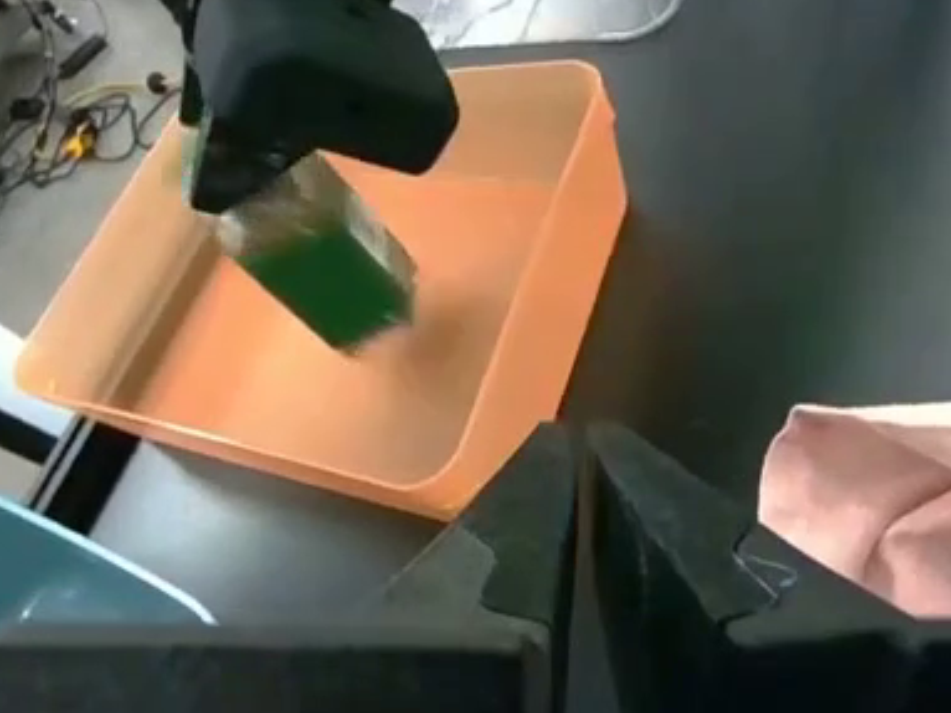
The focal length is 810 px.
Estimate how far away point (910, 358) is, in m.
0.280
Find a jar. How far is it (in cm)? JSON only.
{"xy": [326, 267], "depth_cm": 30.8}
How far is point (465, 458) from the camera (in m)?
0.253
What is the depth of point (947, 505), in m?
0.230
